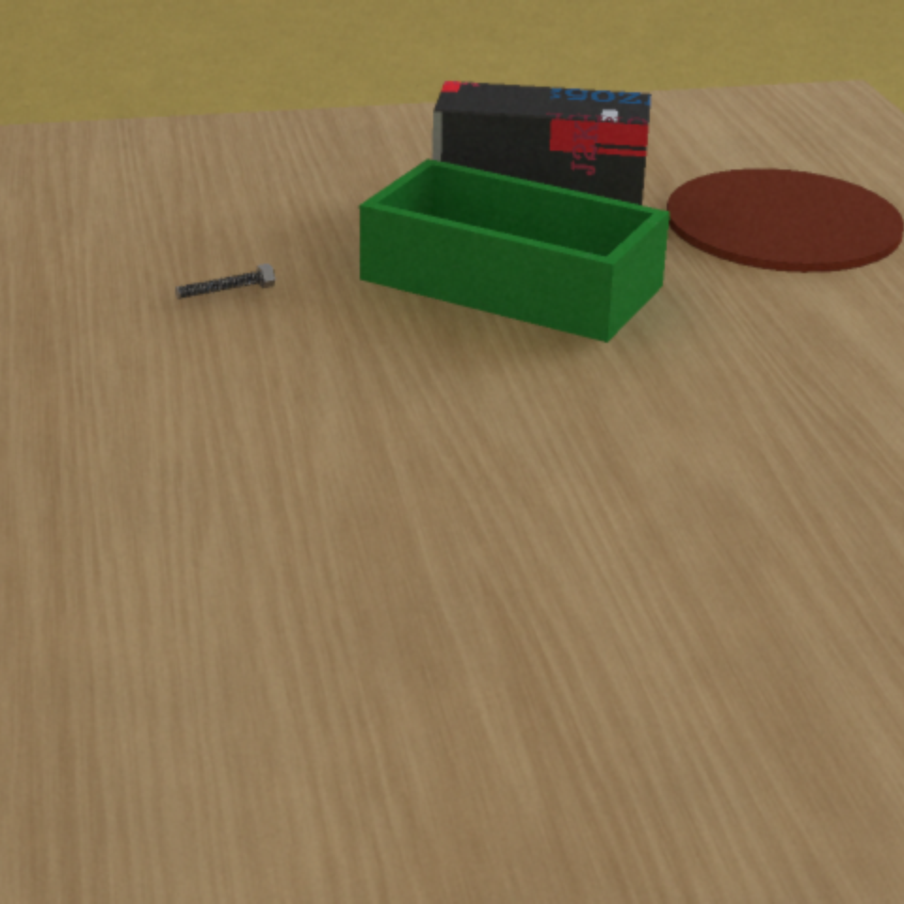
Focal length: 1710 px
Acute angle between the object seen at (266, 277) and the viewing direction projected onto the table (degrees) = 62
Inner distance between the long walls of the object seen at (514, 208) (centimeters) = 4.4
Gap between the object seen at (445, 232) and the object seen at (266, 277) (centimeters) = 3.2
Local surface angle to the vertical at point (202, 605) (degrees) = 90
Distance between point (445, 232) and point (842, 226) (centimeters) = 17.6
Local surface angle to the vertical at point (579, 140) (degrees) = 0
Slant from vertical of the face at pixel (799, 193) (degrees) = 90
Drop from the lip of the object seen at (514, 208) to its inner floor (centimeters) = 2.6
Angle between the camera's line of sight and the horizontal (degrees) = 31
